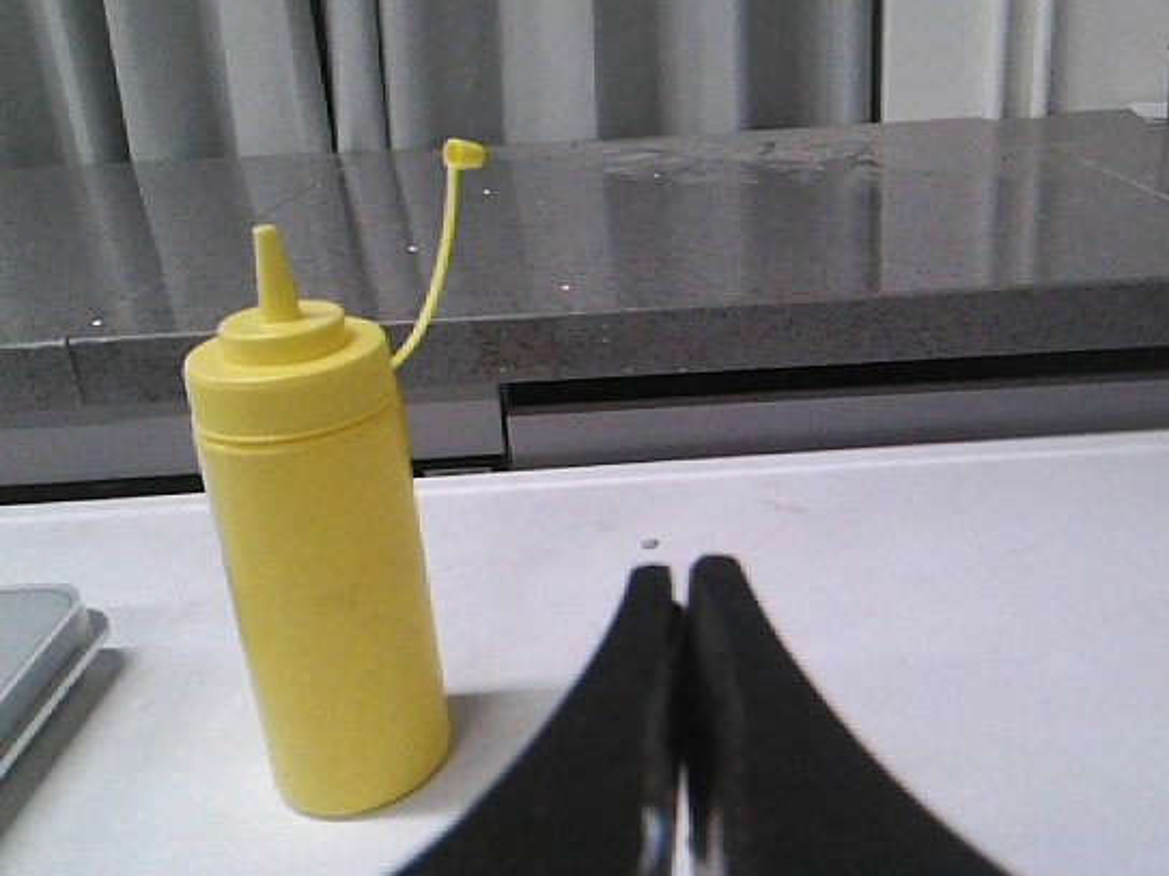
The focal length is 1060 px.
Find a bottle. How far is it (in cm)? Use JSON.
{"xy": [304, 453], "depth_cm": 32.0}
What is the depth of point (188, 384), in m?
0.324
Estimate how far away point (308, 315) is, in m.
0.335
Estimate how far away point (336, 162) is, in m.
1.086
